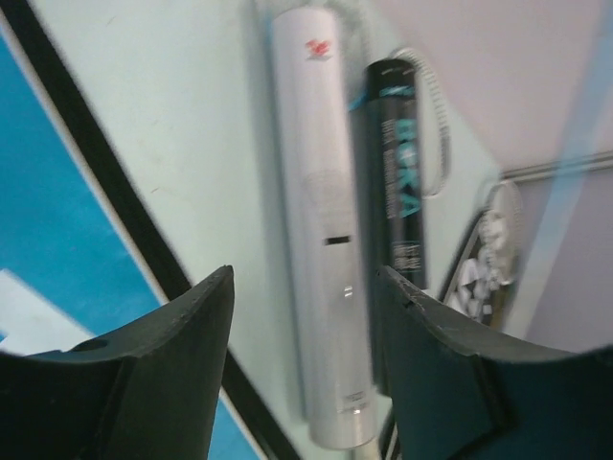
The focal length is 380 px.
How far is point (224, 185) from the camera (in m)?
0.327
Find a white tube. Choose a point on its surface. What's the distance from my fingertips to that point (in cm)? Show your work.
Where the fingertips would meet: pixel (305, 277), depth ≈ 14.9 cm
White tube: pixel (313, 120), depth ≈ 32.9 cm
Ahead = object depth − fingertip depth = 32.9 − 14.9 = 18.0 cm
Right of the fingertips ≈ 0.5 cm
Down from the fingertips ≈ -11.7 cm
Total distance = √(ahead² + right² + down²) = √(18.0² + 0.5² + (-11.7)²) = 21.5 cm
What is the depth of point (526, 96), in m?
0.660
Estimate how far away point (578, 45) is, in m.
0.551
